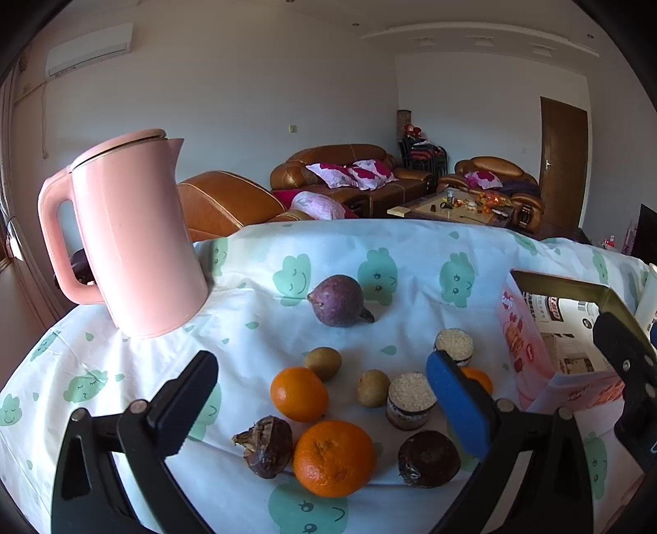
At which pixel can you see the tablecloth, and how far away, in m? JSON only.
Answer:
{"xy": [255, 329], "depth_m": 0.231}

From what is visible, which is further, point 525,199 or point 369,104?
point 369,104

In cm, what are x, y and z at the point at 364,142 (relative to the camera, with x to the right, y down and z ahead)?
(63.4, -203.5, 327.2)

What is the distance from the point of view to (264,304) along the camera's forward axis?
0.27 m

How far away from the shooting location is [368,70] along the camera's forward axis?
111.66 inches

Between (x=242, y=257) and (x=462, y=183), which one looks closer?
(x=242, y=257)

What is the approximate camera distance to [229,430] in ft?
0.48

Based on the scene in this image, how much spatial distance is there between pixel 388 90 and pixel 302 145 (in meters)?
2.30

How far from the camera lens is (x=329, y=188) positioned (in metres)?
2.16

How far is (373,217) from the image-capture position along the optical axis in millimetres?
2264

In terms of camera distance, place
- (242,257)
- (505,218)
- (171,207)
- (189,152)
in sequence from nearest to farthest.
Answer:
(171,207)
(242,257)
(505,218)
(189,152)

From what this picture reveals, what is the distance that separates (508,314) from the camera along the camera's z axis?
196 millimetres

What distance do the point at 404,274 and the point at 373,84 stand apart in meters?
4.20

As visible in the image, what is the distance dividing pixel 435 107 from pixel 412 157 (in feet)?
3.76

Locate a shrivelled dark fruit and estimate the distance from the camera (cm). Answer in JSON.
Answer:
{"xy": [267, 446], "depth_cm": 10.9}

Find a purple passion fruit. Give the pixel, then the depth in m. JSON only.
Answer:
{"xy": [338, 301], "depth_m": 0.212}

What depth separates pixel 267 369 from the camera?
0.629 feet

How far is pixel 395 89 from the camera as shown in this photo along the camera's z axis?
3.42m

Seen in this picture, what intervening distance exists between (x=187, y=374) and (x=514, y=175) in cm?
411.6

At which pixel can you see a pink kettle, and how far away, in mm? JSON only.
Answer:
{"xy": [132, 234], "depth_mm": 188}

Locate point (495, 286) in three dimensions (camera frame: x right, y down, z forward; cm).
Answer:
(20.2, 0.7, 24.1)
